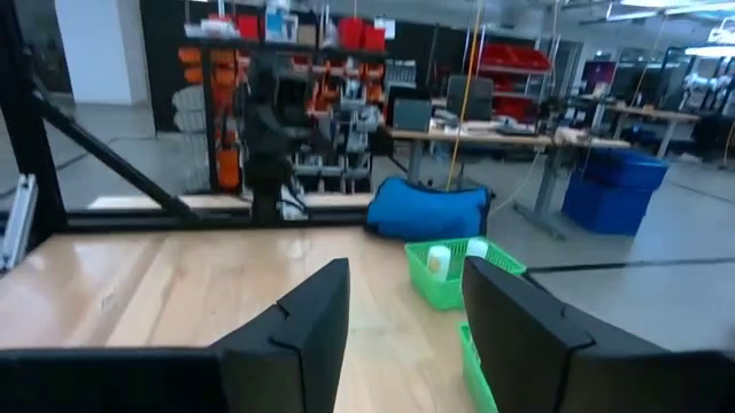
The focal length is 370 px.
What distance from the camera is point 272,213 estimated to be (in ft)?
2.372

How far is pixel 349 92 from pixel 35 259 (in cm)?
183.9

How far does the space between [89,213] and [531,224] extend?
300.3 centimetres

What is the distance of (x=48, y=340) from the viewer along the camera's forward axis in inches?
16.45

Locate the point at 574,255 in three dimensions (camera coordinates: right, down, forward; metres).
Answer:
(1.430, 0.331, 2.569)

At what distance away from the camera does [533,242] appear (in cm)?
271.5

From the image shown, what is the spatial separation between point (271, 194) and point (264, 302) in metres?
0.259

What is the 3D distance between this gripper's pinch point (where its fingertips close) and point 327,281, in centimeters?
3.1

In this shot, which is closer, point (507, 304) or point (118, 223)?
point (507, 304)

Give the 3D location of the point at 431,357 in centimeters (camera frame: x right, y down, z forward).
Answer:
(7.4, 18.0, 44.3)

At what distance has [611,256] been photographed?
8.516 feet

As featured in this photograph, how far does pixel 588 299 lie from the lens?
2064 mm

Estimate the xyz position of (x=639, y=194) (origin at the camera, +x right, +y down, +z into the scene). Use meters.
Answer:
(2.090, -0.104, 2.848)

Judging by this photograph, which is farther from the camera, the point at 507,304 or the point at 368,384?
the point at 368,384

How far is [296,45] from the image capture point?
2.084 meters

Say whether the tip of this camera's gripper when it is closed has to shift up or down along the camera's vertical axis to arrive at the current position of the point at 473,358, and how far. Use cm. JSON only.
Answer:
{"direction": "down", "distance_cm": 14.1}

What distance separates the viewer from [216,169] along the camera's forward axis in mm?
2624

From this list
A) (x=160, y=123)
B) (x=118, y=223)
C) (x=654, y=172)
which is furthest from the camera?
(x=160, y=123)

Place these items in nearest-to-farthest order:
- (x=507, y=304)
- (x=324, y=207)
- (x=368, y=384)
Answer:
1. (x=507, y=304)
2. (x=368, y=384)
3. (x=324, y=207)

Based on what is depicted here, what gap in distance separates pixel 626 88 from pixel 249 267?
5.867 metres

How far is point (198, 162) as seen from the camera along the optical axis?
2.636 metres

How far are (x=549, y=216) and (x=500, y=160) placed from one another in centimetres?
91.8

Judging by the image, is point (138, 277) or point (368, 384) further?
point (138, 277)

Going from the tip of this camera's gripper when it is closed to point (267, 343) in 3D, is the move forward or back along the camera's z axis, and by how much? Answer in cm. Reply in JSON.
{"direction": "back", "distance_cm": 5.1}

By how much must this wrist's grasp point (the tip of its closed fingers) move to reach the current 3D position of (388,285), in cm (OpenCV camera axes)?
(1.9, 10.2, 47.0)

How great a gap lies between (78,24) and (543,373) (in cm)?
538.3

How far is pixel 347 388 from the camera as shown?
0.391 m
